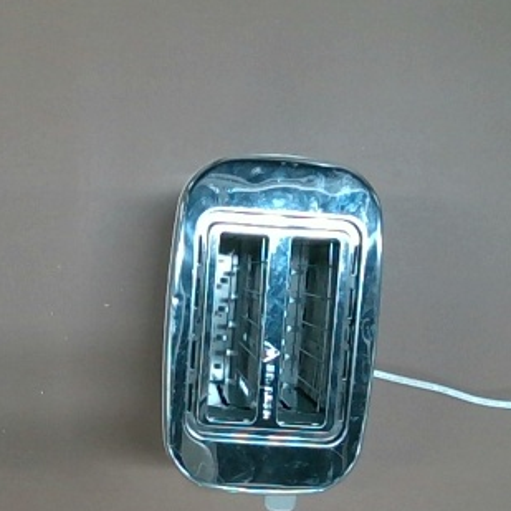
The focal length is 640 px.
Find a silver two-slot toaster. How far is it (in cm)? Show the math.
Pixel: (275, 247)
Endpoints: (260, 494), (282, 157)
Size in the image = √((282 - 260)² + (494 - 157)²) = 338 px
Physical size ≈ 24.9 cm
Distance = focal length · physical size / size in the image = 640 · 24.9 / 338 = 47.1 cm
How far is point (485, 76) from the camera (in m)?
0.634
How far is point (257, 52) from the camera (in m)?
0.629
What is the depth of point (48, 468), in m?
0.663
